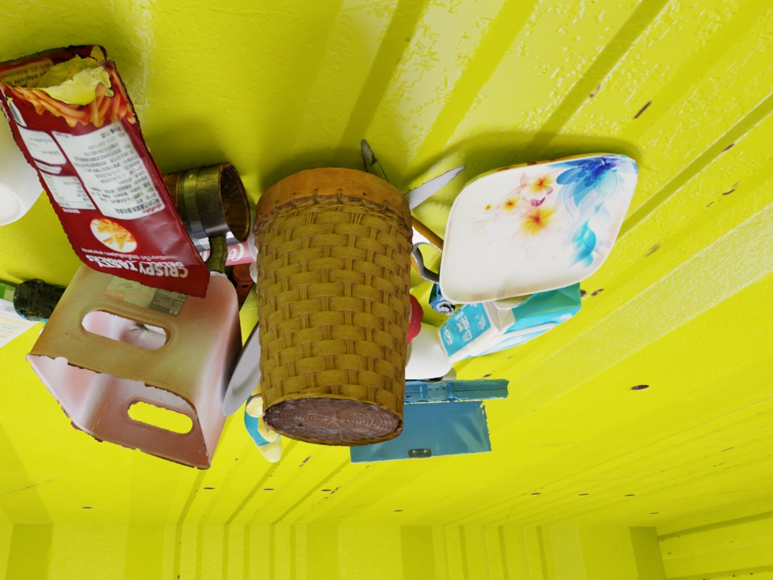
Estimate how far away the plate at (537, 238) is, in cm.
73.0
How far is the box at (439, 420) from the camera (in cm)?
107.3
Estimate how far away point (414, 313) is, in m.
0.811
